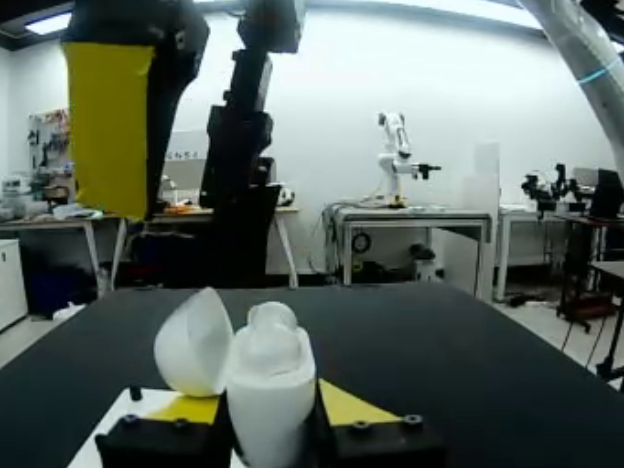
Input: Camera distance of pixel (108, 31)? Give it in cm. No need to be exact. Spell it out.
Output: six centimetres
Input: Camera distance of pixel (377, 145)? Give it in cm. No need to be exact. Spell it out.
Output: three hundred seven centimetres
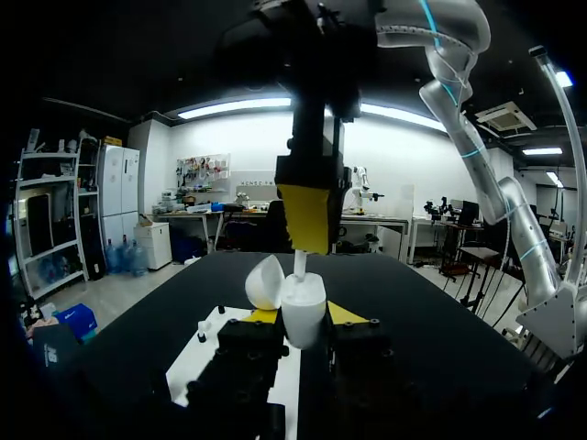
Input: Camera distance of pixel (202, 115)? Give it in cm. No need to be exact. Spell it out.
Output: two hundred seventy-seven centimetres
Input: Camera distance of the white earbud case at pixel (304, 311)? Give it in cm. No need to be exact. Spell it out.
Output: eleven centimetres
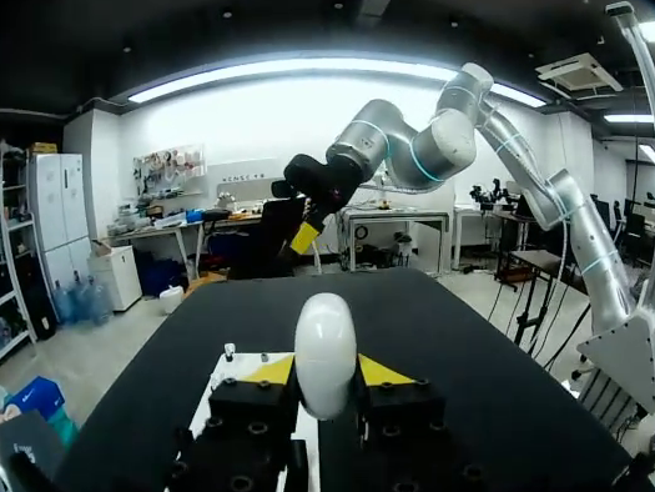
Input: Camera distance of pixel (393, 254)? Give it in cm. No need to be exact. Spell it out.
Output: three hundred eight centimetres
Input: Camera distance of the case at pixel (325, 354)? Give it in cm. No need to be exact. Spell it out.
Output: ten centimetres
